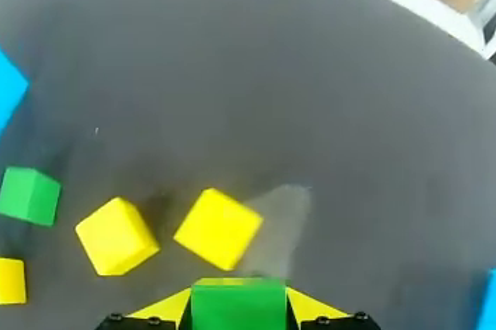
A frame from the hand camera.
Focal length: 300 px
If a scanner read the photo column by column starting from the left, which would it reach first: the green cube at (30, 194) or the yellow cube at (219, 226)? the green cube
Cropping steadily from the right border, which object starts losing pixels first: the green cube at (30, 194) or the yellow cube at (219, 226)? the yellow cube
